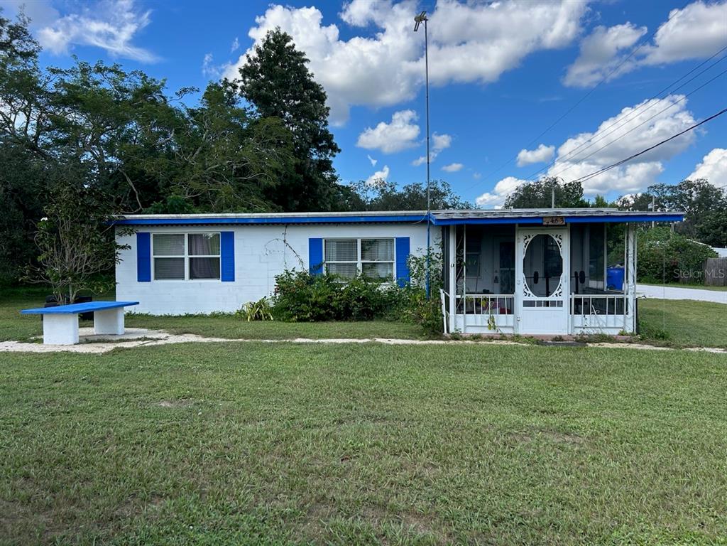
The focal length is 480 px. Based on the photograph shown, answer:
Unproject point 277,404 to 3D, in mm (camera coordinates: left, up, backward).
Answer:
(816, -1246, -4520)

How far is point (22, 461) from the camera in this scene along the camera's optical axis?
10.6ft

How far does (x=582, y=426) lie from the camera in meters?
3.97

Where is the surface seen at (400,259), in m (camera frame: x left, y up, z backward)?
(-0.89, 0.32, -11.59)

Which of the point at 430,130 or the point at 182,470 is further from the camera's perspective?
the point at 430,130

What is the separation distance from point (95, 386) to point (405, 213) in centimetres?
768

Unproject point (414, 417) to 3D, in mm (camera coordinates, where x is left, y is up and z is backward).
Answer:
(-444, -1265, -4180)

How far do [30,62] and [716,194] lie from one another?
76.3 metres

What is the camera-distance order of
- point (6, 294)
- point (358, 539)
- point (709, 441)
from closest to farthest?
point (358, 539) < point (709, 441) < point (6, 294)

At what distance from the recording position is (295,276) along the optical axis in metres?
11.6

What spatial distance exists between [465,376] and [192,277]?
8448 mm

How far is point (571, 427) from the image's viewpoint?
12.9 feet

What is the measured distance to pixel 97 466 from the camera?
3178 mm

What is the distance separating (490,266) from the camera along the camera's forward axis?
1048cm

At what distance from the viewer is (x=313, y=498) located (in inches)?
111

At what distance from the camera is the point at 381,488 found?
9.66 ft

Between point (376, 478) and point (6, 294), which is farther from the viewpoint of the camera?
point (6, 294)

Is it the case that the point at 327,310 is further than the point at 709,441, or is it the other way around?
the point at 327,310

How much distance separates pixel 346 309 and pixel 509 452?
7.84 m

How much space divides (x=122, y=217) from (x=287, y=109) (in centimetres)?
1842

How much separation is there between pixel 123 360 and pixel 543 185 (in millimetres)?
50913

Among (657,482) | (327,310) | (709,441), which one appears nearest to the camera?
(657,482)

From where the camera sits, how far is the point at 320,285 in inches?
440
